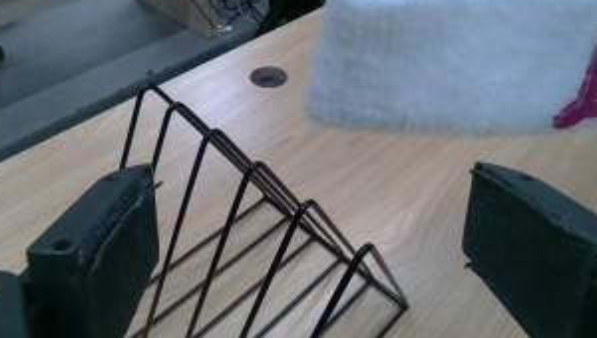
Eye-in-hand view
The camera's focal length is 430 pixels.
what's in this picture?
a black rack sits on a light wood-look table between two dark gripper fingers, with a fluffy white piece of material behind it.
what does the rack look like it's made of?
it seems to be made of black metal wire.
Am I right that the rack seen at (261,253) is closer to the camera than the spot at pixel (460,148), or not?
Yes
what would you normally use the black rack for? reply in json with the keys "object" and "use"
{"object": "black rack", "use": "holding things like dishes or papers upright in its slots"}
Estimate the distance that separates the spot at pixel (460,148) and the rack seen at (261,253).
Roughly 9.8 inches in a straight line.
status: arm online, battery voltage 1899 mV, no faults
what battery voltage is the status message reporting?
the battery voltage is reported as 1899 mV.
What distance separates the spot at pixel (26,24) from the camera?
70.5 inches from the camera.
